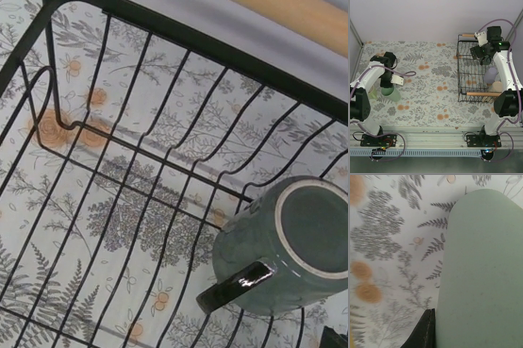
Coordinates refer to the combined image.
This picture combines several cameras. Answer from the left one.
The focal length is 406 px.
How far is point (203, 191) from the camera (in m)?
0.392
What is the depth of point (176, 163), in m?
0.393
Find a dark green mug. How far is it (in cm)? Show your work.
Location: (292, 244)
Endpoints: (257, 199), (301, 307)
Apparent size = sqrt((301 - 257)**2 + (307 - 199)**2) = 117 px
Actual size ~ 8.3 cm
Depth = focal length * actual size / apparent size = 406 * 8.3 / 117 = 28.8 cm
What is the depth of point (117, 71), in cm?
40.4
